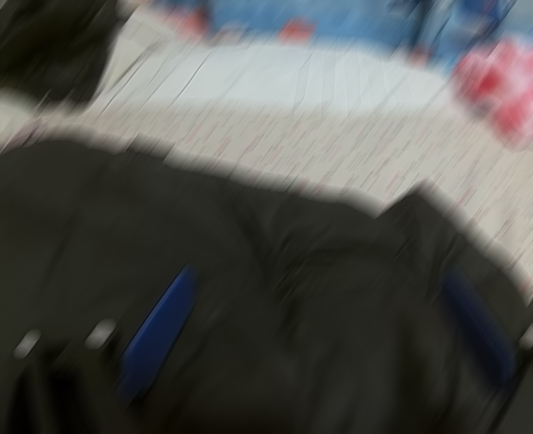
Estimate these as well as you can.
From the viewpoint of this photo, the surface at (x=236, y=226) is 189 mm away.
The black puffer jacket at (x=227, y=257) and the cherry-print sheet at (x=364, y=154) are 309 mm apart.
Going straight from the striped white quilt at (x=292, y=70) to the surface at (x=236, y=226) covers 545 mm.
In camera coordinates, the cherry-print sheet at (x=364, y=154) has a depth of 403 mm.
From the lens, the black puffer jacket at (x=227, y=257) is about 164 mm away.
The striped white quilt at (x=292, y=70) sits 616 mm from the camera.
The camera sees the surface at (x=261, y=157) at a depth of 418 mm.
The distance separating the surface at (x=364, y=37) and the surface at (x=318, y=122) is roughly 528 mm.
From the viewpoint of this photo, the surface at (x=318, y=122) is 492 mm away.
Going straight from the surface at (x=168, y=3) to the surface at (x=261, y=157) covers 849 mm.
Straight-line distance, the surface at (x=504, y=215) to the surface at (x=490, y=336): 328 mm.
